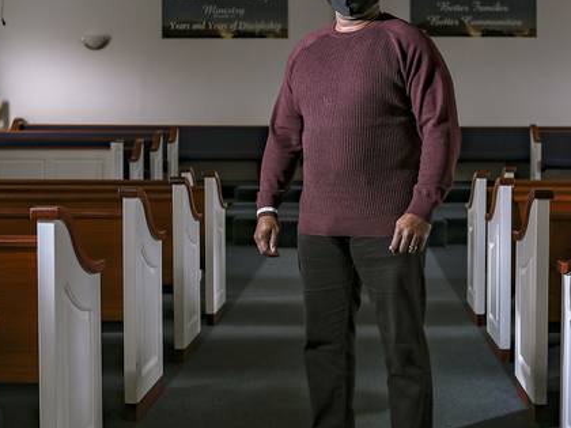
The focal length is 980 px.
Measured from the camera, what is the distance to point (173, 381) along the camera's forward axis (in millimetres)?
3727

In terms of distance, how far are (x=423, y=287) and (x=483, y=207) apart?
8.30ft

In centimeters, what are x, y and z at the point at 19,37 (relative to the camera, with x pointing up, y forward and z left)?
(212, 1206, 318)

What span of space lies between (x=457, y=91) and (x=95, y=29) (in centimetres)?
439

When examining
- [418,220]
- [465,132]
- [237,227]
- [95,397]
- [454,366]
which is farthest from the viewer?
[465,132]

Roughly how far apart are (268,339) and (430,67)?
2408mm

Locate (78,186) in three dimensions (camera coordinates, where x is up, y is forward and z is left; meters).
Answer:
(0.13, 4.73, 0.97)

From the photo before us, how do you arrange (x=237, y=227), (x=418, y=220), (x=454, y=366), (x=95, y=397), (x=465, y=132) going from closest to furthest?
(x=418, y=220) < (x=95, y=397) < (x=454, y=366) < (x=237, y=227) < (x=465, y=132)

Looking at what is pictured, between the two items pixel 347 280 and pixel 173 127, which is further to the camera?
pixel 173 127

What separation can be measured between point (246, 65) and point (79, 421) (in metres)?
9.57

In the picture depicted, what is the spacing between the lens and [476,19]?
11.6 m

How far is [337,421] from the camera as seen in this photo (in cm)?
254

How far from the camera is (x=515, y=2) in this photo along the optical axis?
455 inches

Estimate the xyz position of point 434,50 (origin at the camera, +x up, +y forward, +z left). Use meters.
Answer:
(0.37, 2.24, -0.34)

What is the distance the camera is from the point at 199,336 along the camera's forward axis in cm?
447

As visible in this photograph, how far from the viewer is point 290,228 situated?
7783 mm

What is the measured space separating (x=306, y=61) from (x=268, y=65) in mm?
9580

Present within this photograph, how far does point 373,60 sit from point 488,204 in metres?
2.61

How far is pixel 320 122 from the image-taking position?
2358 millimetres

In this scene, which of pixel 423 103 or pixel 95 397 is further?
pixel 95 397

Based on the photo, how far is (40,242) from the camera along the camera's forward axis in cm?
237

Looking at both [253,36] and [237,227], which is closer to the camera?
[237,227]

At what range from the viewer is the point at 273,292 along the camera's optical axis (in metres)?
5.68
